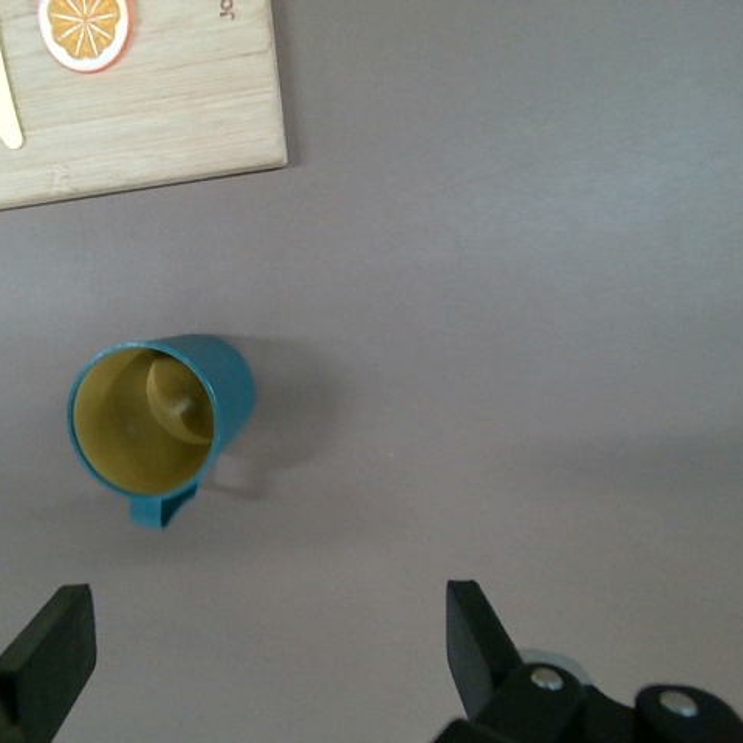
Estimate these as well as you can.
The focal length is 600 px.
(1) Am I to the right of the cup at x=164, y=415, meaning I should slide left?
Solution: Yes
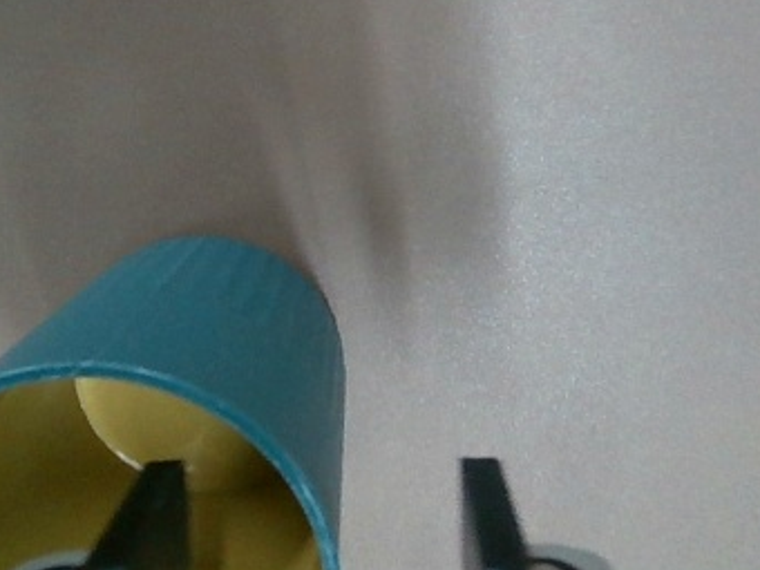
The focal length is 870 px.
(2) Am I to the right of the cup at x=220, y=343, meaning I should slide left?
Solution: Yes
